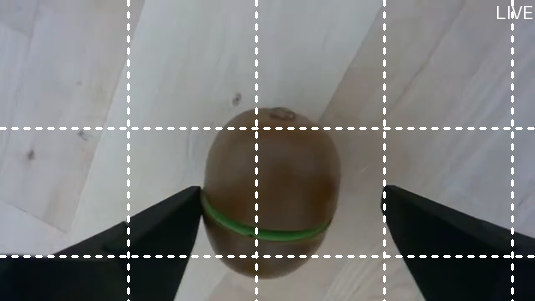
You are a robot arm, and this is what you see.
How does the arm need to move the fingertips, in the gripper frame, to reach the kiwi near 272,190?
To get to the kiwi near 272,190: 0.9 centimetres left, 1.4 centimetres up and 1.8 centimetres back.
